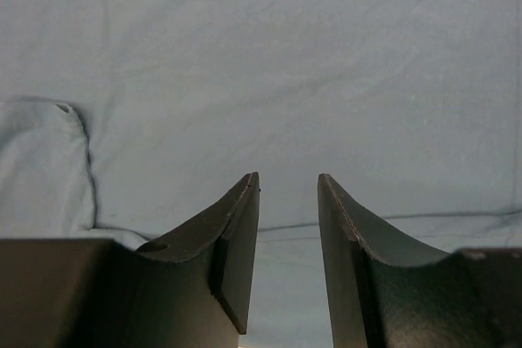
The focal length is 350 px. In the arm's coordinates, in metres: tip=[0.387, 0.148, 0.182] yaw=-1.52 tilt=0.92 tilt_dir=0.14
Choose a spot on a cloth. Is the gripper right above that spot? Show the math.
Cloth: pixel (371, 54)
Going straight down, the gripper lands at: (310, 167)
Offset right in the image ≈ 0.054 m
Offset up in the image ≈ 0.100 m
Image right, in the arm's axes = (cos(yaw), sin(yaw)) = (cos(-1.52), sin(-1.52)) = (0.051, -0.999)
Image up, in the arm's axes = (-sin(yaw), cos(yaw)) = (0.999, 0.051)
Move = offset right × image right + offset up × image up = 0.054 × (0.051, -0.999) + 0.100 × (0.999, 0.051) = (0.103, -0.049) m
Target = tip + move = (0.387, 0.148) + (0.103, -0.049) = (0.490, 0.099) m
Length of the move = √(0.103² + (-0.049)²) = 0.114 m
Lined up (within 0.02 m)? 0.114 ≥ 0.02, so no
